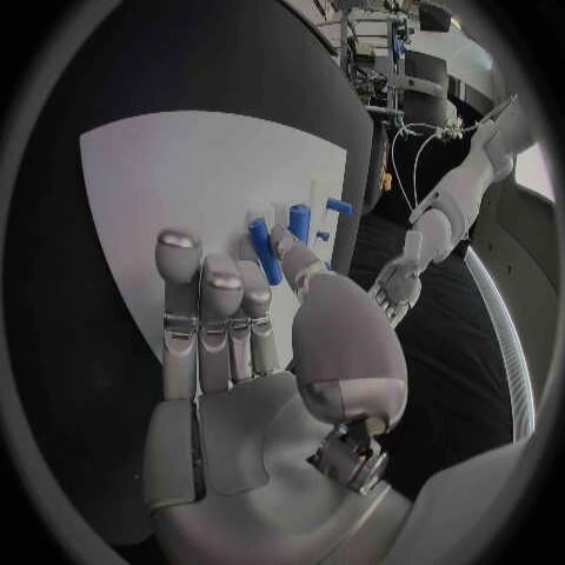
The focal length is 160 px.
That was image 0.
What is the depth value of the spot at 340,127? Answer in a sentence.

From the viewpoint of this photo, the spot at 340,127 is 23.1 cm away.

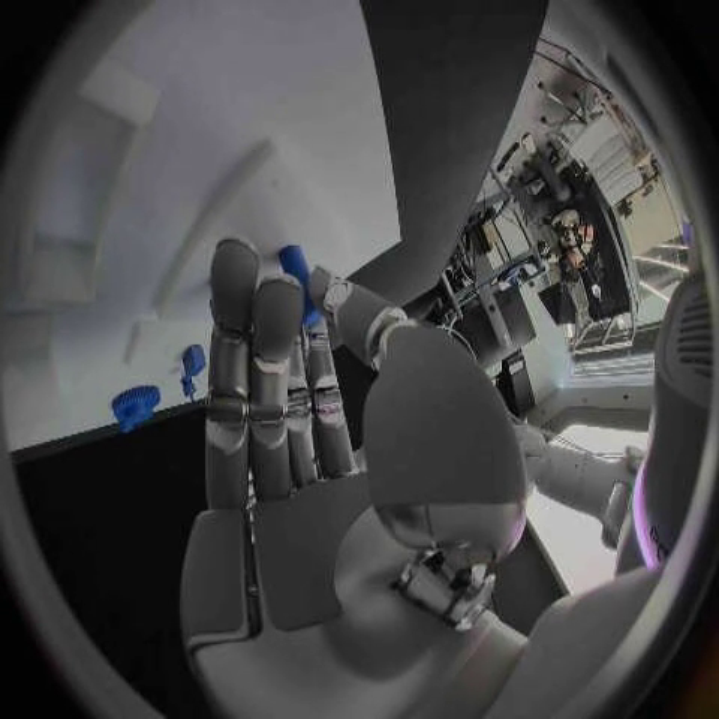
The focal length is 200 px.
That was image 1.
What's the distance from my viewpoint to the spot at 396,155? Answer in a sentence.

Relative to the camera, the spot at 396,155 sits at a depth of 10.1 cm.

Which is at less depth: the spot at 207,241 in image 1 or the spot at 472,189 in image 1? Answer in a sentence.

Measured from the camera, the closer of the spot at 207,241 in image 1 and the spot at 472,189 in image 1 is the spot at 207,241 in image 1.

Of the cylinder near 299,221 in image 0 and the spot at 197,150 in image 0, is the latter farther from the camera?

No.

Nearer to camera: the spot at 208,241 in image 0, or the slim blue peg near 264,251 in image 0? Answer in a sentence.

Between the spot at 208,241 in image 0 and the slim blue peg near 264,251 in image 0, the one more in the foreground is the spot at 208,241 in image 0.

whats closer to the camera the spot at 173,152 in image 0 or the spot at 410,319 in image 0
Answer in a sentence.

The nearer to the camera, of the spot at 173,152 in image 0 and the spot at 410,319 in image 0, is the spot at 173,152 in image 0.

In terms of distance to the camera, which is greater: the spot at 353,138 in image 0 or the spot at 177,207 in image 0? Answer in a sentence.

As for the spot at 353,138 in image 0 and the spot at 177,207 in image 0, the farther away is the spot at 353,138 in image 0.

